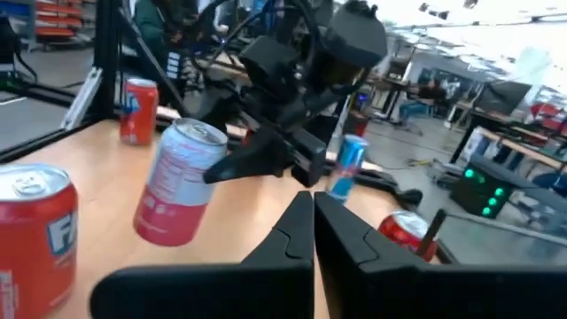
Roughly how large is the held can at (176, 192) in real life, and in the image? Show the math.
True span ≈ 12.8 cm
Opposite edges: (158, 245), (201, 121)
Apparent span = √((201 - 158)² + (245 - 121)²) = 131 px
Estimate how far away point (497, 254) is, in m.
2.39
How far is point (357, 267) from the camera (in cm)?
6.0
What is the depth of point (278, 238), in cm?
6.9
